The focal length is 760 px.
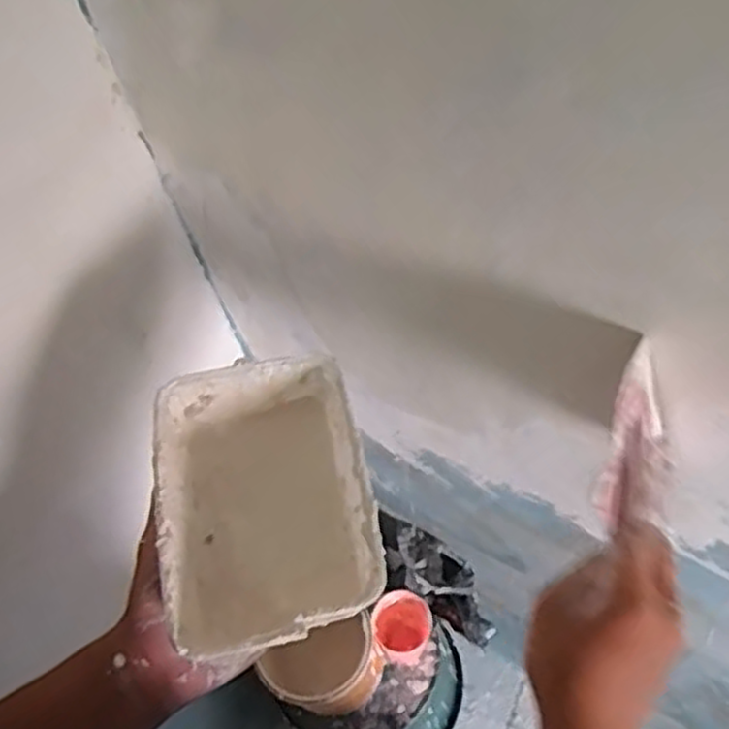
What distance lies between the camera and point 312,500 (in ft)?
1.581

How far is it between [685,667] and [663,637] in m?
0.536

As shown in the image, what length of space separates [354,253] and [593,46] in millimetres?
287

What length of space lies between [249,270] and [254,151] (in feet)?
0.571

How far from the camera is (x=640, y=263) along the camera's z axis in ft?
1.292

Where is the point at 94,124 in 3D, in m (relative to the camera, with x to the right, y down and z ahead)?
(-0.194, -0.173, 0.546)

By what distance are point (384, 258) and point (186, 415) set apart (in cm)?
17.9

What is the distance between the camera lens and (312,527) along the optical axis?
1.549 ft

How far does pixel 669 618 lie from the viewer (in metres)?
0.386

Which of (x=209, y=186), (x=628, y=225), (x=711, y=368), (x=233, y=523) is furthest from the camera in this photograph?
(x=209, y=186)

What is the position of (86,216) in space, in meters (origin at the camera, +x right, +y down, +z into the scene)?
(-0.208, -0.111, 0.569)

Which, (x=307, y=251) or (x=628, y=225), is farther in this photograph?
(x=307, y=251)

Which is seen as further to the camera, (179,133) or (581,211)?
(179,133)

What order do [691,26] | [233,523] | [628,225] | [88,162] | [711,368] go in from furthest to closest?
[88,162], [233,523], [711,368], [628,225], [691,26]

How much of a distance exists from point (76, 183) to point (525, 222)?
1.089 feet

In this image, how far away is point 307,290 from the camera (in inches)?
26.00

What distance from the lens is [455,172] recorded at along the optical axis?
0.416 metres

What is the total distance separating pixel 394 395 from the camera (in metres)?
0.700

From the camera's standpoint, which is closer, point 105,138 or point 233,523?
point 233,523

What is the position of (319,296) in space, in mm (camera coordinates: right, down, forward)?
(-39, -59, 657)

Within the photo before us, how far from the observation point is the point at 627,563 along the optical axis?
0.387m

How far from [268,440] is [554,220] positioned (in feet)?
0.779

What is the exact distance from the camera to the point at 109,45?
54.0cm
